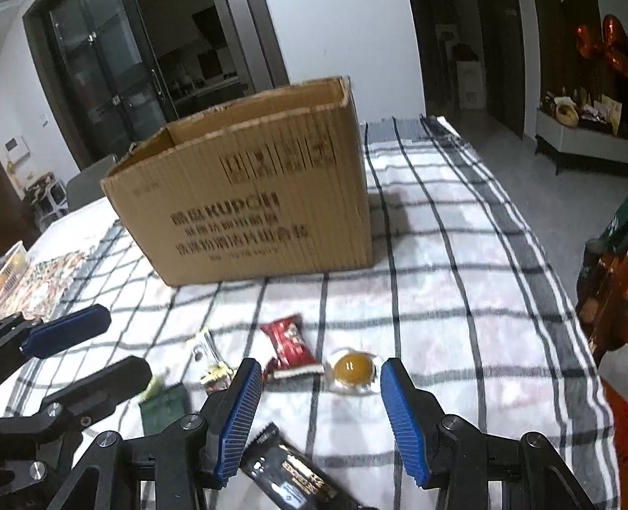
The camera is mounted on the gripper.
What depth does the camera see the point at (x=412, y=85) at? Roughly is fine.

Depth: 114 cm.

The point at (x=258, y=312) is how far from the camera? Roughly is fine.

I'd estimate 26 cm.

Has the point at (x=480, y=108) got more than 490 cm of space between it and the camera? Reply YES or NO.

NO

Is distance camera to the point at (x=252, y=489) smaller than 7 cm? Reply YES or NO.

NO

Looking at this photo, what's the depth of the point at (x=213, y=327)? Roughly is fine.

About 26 cm.

